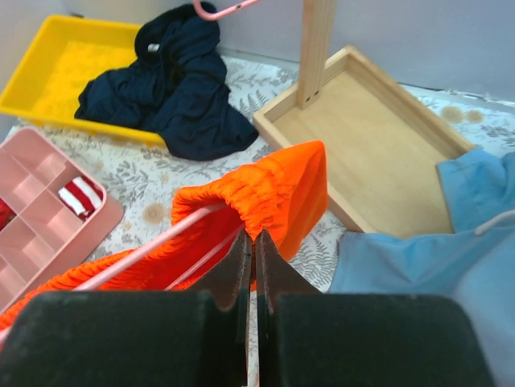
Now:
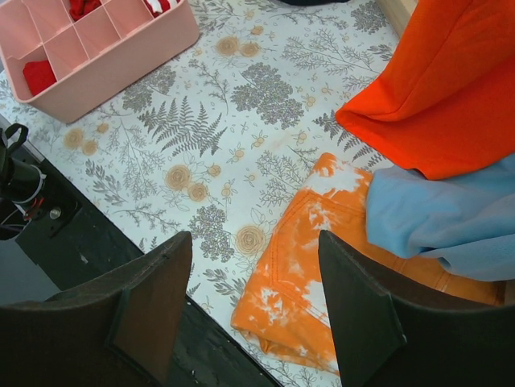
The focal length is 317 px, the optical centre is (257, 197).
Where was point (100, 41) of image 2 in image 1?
[21, 243]
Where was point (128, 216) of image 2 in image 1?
out of view
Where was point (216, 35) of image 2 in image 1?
[139, 205]
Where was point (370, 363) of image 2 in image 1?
on the gripper
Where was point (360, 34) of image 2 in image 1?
hidden
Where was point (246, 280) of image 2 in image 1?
out of view
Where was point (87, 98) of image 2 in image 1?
hidden
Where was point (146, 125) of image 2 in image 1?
hidden
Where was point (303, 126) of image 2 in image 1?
hidden
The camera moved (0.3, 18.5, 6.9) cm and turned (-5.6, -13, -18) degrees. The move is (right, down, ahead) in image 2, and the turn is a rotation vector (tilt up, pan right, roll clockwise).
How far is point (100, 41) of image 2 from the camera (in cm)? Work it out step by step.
Same point in image 1: (21, 243)
Lens distortion: small
Corrected for the turn = (21, 243) rotated by (5.6, 13, 18) degrees = (119, 153)
Shift in y = 153 - 41 = 112 px
Pixels from centre = 153 - 197 = -44 px
Depth = (focal length · move down - pixels from centre · move ahead) / shift = (317 · 18.5 - (-44) · 6.9) / 112 = (5864.5 - (-303.6)) / 112 = 6168.1 / 112 = 55.1 cm
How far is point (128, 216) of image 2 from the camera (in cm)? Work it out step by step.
Same point in image 1: out of view, so can't triangulate
Depth by eye ≈ 47.0 cm
